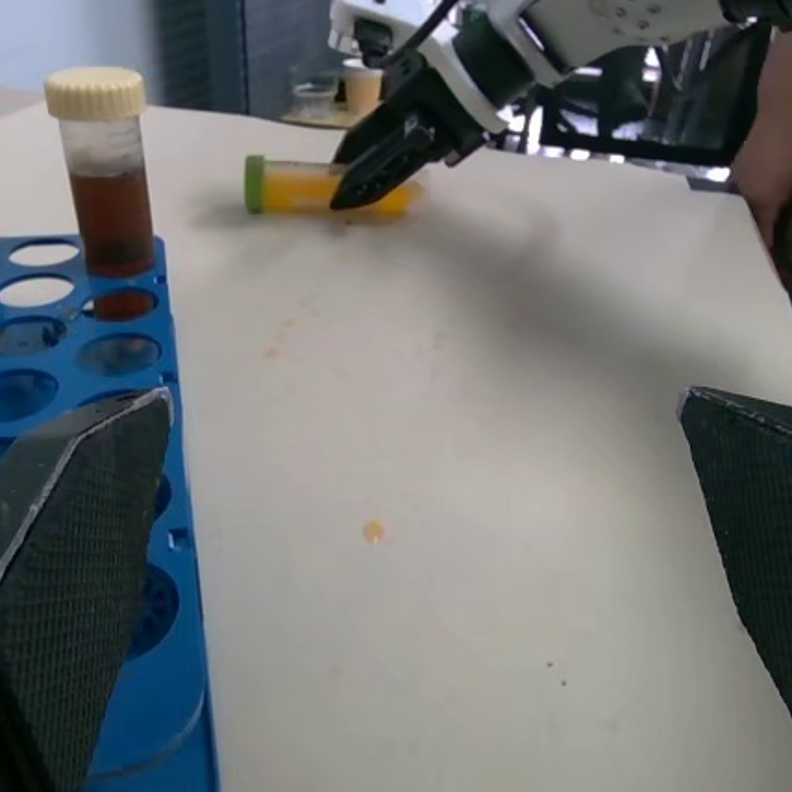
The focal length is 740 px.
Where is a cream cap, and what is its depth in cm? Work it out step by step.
Location: (82, 93)
Edge pixels: (47, 93), (145, 93)
Span in the image = 145 - 47 = 98 px
Real span ≈ 3.3 cm
Depth = focal length · real span / span in the image = 740 · 3.3 / 98 = 24.9 cm
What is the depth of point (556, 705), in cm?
18.9
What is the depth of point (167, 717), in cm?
13.9
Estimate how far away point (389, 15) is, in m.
0.411
